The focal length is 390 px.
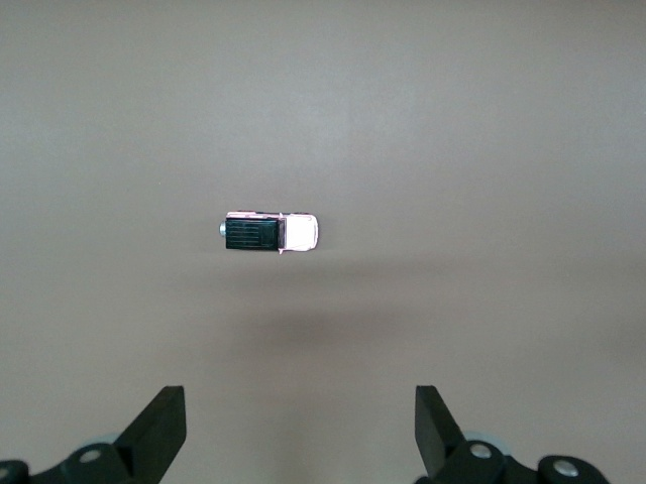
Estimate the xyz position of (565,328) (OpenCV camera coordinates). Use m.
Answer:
(0.362, 0.124, 0.587)

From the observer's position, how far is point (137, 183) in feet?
1.82

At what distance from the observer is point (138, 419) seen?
0.13m

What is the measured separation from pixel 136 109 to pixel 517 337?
64.4cm

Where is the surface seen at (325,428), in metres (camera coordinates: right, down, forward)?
(-0.001, 0.285, 0.611)

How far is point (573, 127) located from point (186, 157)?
0.55 meters

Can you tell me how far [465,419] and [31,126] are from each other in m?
0.77

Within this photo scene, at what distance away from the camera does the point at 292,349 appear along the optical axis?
59.2 cm

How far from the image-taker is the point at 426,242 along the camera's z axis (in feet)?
1.86

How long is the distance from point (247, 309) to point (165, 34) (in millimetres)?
397

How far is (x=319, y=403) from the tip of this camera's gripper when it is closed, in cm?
47.7

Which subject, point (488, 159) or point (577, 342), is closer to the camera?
point (488, 159)

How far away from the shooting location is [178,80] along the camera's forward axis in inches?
20.96

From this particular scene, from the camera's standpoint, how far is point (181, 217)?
22.12 inches

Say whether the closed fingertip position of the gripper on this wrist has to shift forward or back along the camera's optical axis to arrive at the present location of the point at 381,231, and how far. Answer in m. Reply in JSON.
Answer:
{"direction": "forward", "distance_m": 0.401}

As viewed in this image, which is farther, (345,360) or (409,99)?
(345,360)

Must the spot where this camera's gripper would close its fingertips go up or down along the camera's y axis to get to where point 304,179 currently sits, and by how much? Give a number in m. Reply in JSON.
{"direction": "up", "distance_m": 0.156}

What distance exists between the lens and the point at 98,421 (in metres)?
0.61

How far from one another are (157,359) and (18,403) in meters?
0.23

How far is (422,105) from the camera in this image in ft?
1.76

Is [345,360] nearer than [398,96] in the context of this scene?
No

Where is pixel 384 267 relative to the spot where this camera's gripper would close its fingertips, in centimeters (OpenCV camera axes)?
(9.5, -3.1, 40.9)

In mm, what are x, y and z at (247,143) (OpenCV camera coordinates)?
(-109, -144, 546)

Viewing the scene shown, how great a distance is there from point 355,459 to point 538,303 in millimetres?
373

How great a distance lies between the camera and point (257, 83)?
533mm
